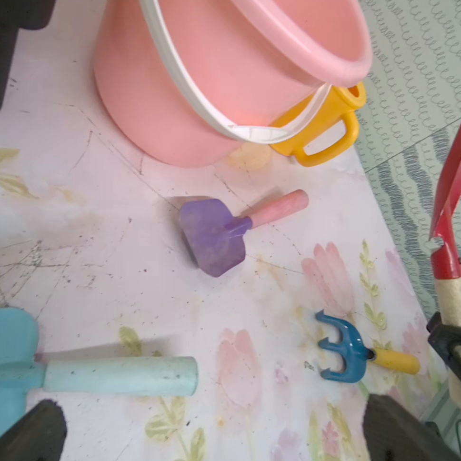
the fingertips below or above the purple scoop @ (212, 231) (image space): below
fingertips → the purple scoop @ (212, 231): 242 mm
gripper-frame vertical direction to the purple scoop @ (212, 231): down
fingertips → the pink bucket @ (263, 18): 186 mm
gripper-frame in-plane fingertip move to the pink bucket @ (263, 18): right: 28 mm, then up: 108 mm
